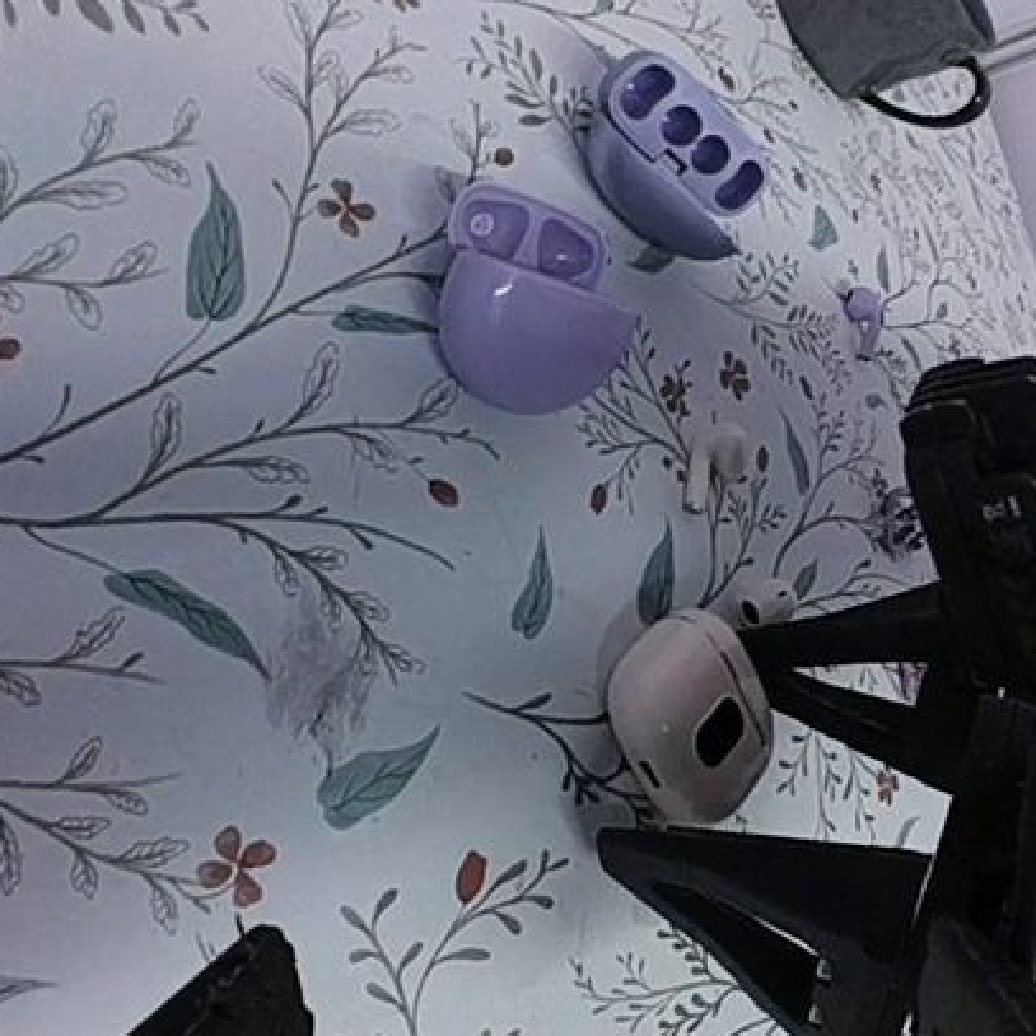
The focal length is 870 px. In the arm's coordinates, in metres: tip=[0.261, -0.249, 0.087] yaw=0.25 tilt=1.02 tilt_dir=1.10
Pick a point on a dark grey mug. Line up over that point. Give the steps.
Dark grey mug: pixel (879, 16)
Going straight down, the gripper lands at: (294, 889)
Gap right in the picture: about 0.217 m
Gap up in the picture: about 0.357 m
Picture right, in the arm's axes = (cos(yaw), sin(yaw)) = (cos(0.25), sin(0.25)) = (0.969, 0.247)
Picture up, in the arm's axes = (-sin(yaw), cos(yaw)) = (-0.247, 0.969)
Move = gap right * picture right + gap up * picture up = 0.217 * (0.969, 0.247) + 0.357 * (-0.247, 0.969) = (0.122, 0.400) m
Target = tip + move = (0.261, -0.249) + (0.122, 0.400) = (0.383, 0.151) m
Length of the move = sqrt(0.122^2 + 0.400^2) = 0.418 m
Lined up before the move (within 0.02 m)? 0.418 >= 0.02, so no
